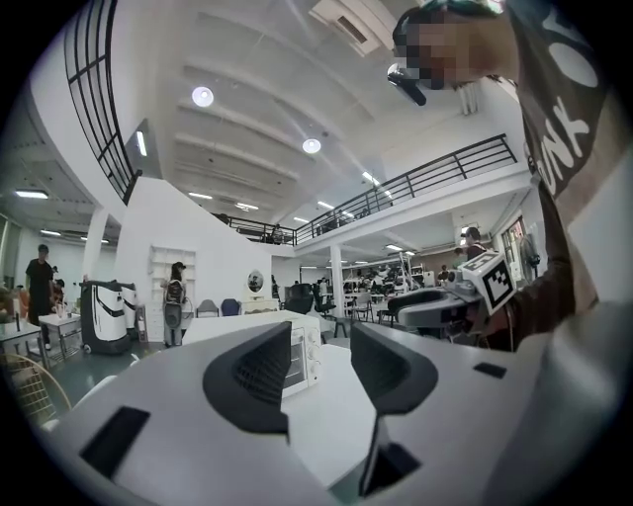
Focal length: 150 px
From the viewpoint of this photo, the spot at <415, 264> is 5.61 metres away.
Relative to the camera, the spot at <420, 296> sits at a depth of 0.23 metres.
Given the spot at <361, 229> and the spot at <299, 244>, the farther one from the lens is the spot at <299, 244>.
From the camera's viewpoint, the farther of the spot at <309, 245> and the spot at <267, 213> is the spot at <267, 213>.
